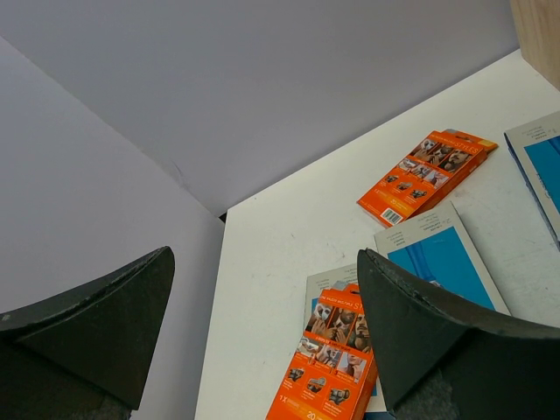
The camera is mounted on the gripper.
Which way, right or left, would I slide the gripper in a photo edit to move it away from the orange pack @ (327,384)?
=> left
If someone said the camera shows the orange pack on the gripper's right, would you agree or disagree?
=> agree
